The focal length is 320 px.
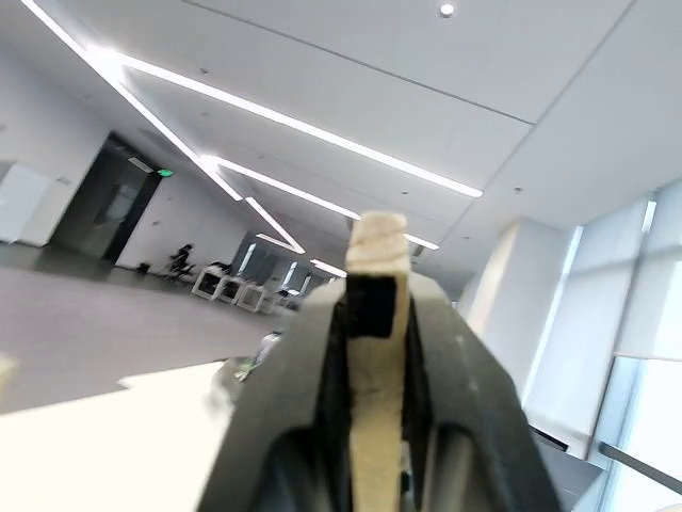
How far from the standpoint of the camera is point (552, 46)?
146.1 centimetres

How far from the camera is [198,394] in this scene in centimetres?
82.8

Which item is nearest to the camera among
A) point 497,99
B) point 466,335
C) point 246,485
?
point 246,485

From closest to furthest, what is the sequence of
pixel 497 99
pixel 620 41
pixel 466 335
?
pixel 466 335 → pixel 620 41 → pixel 497 99

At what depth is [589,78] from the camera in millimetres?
1534

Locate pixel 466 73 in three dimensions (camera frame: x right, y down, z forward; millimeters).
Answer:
(614, -1081, 1755)

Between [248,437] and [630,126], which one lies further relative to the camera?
[630,126]

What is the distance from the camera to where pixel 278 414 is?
1.96 inches

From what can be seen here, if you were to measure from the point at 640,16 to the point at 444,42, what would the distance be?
0.807 meters

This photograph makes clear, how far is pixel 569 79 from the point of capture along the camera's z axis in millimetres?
1573

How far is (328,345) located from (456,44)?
2024 mm

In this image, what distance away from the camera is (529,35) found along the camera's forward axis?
4.792 feet

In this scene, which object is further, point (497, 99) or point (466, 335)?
point (497, 99)

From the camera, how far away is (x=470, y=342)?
6.3 centimetres

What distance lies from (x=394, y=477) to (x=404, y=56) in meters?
2.151

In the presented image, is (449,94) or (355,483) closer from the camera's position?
(355,483)

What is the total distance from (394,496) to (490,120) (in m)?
2.298

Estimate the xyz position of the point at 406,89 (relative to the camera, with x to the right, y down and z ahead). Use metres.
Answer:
(0.334, -1.142, 2.015)

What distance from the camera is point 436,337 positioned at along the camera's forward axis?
0.208 feet

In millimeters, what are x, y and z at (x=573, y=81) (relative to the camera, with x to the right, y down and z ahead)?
(1087, -939, 1583)

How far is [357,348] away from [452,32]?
198.4 centimetres

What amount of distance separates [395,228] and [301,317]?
0.034m

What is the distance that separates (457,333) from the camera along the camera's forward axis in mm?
65
